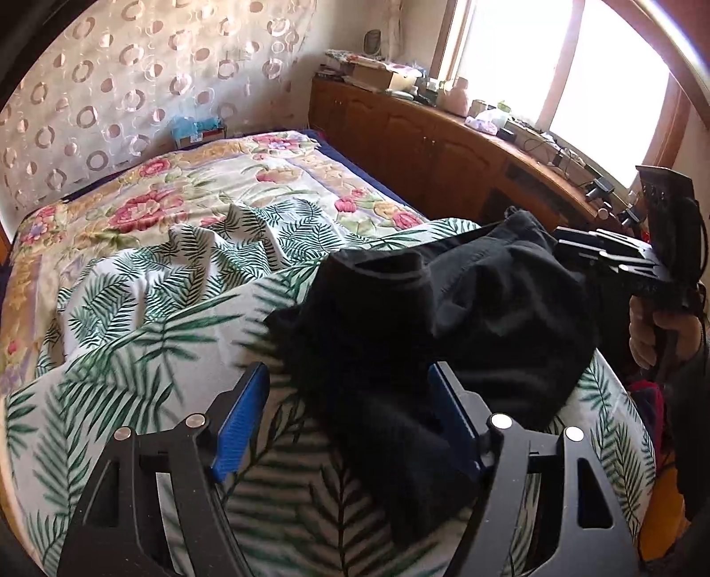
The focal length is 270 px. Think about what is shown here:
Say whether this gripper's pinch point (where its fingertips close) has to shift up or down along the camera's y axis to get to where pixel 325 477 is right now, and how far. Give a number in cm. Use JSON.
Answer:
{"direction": "down", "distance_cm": 5.8}

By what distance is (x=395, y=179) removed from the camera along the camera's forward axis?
137.9 cm

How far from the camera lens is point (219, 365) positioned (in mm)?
154

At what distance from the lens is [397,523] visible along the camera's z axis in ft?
0.345

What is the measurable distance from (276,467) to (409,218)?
29.93 inches

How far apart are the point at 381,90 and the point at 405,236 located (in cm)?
141.2

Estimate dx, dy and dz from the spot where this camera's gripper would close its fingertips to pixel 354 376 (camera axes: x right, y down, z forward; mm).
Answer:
(3, 6, 13)

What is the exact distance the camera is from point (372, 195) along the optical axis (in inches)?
32.49

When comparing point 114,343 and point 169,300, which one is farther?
point 169,300

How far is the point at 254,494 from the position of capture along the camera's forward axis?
110 millimetres

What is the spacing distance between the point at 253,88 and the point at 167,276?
1516 mm

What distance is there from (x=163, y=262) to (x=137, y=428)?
502 millimetres

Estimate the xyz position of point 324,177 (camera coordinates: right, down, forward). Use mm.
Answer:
(-82, -416, 861)

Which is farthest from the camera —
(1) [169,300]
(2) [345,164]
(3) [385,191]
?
(2) [345,164]

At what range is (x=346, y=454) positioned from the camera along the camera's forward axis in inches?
5.20

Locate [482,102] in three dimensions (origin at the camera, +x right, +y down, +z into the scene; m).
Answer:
(0.672, -0.996, 0.996)

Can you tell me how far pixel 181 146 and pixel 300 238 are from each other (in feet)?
3.941

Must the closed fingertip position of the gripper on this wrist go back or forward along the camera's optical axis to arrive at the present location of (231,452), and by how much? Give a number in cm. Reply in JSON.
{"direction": "back", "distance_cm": 6.1}

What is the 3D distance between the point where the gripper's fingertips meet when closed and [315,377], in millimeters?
28

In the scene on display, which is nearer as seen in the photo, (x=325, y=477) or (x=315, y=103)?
(x=325, y=477)

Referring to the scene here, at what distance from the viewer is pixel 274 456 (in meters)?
0.125

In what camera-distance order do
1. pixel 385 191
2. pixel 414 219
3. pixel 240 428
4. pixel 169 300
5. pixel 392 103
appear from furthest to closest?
pixel 392 103 → pixel 385 191 → pixel 414 219 → pixel 169 300 → pixel 240 428

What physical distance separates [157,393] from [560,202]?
124.0cm

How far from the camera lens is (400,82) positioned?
113.0cm

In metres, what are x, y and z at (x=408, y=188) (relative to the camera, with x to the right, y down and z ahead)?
(0.310, -0.588, 1.342)

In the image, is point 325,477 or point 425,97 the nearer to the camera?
point 325,477

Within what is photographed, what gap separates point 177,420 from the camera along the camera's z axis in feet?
0.416
